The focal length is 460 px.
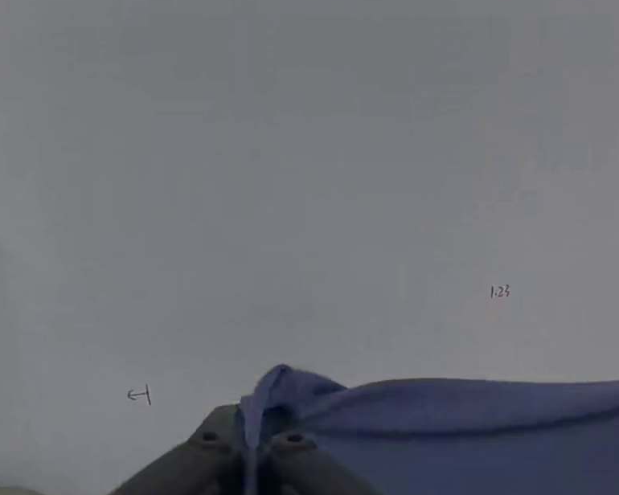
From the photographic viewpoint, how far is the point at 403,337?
2.534 feet

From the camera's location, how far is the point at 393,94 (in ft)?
2.36

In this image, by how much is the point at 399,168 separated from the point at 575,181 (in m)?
0.35

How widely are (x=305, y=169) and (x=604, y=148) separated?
58.3cm

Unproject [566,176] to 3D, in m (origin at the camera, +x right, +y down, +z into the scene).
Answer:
(0.476, -0.123, 0.756)

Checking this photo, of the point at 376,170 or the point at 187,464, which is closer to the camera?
the point at 187,464

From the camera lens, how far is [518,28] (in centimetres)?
71.6

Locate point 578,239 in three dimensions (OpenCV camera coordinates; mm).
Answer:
(508, -10, 772)

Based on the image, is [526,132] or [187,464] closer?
[187,464]

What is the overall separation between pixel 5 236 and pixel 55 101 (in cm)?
26.9

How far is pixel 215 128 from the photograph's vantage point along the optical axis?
710mm

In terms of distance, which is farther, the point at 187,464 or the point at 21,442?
the point at 21,442

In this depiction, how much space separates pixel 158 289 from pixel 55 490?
529 mm

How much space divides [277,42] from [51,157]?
440 millimetres

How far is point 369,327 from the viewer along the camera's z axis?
2.515ft

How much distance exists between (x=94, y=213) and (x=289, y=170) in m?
0.34

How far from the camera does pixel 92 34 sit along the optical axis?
673 mm

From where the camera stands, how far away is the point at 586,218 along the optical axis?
76.9 cm

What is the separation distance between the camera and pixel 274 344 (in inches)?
29.97

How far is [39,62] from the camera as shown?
67.3 cm

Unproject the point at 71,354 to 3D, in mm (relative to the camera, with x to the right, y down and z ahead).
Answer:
(-432, 204, 747)
